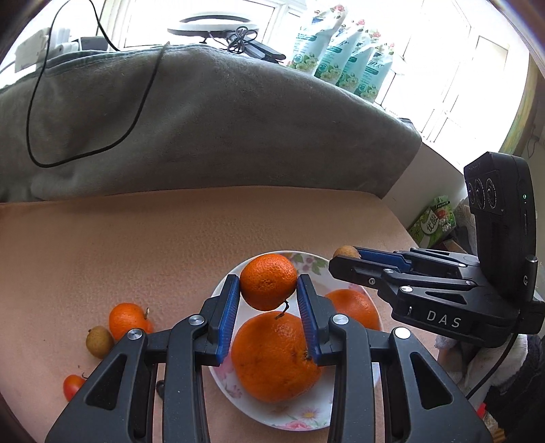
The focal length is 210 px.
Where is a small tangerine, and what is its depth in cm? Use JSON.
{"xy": [268, 281], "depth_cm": 11.0}
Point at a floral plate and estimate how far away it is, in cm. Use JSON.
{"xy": [238, 388], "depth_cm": 11.9}
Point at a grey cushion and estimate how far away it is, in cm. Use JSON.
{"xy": [204, 129], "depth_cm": 19.9}
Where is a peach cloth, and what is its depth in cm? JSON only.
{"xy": [136, 245], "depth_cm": 19.9}
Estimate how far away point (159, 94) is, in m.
0.161
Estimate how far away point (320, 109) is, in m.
0.236
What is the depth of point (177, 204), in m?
0.251
